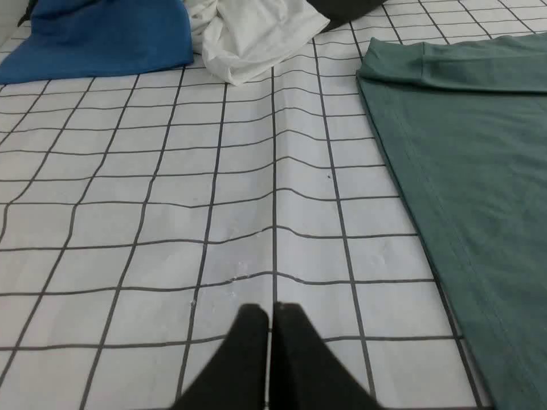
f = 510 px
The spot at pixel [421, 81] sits 47 cm from the camera.
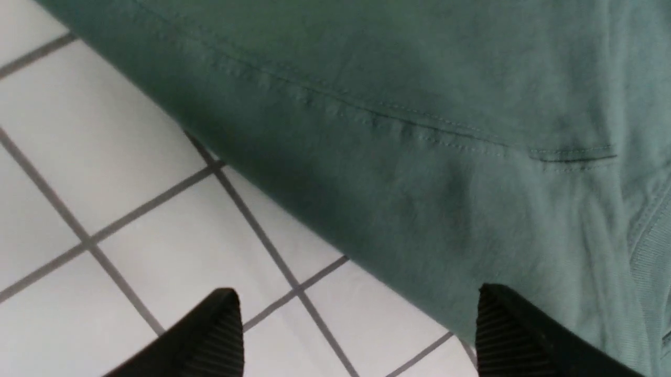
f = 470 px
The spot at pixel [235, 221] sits 16 cm from the camera.
